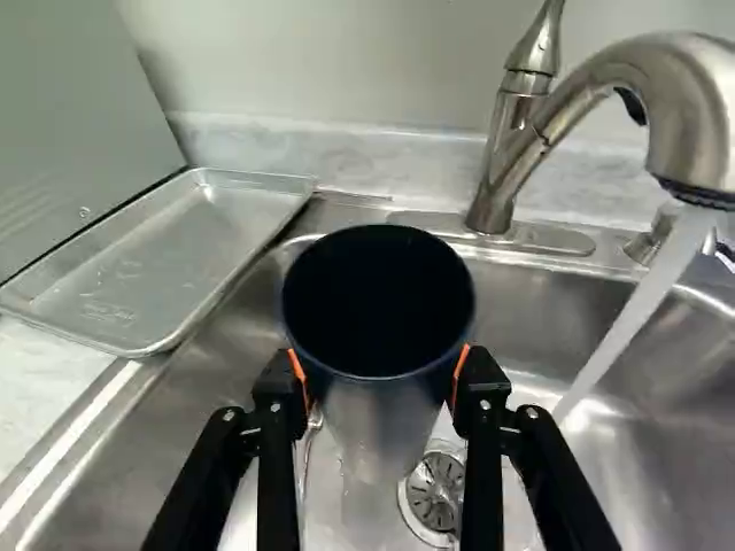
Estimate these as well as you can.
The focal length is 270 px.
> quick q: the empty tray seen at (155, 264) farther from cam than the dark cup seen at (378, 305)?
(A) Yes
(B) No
A
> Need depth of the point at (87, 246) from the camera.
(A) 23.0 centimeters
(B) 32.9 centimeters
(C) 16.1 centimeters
B
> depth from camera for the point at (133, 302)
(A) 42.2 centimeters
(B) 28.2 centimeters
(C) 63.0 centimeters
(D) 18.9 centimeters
B
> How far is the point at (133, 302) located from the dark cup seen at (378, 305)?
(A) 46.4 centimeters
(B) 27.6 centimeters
B
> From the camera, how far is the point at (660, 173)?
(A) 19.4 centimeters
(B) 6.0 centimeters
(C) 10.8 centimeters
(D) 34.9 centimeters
C
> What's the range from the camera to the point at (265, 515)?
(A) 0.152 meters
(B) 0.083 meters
B
